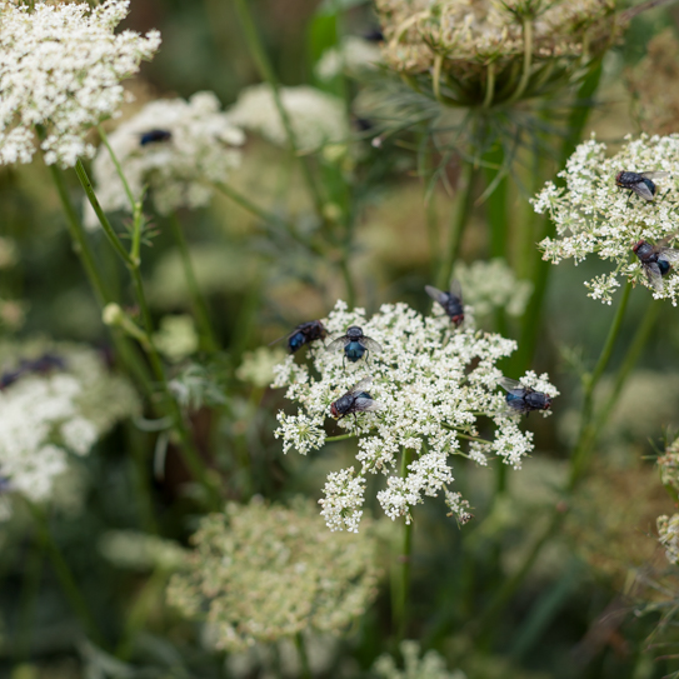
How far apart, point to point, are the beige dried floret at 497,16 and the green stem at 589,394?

9cm

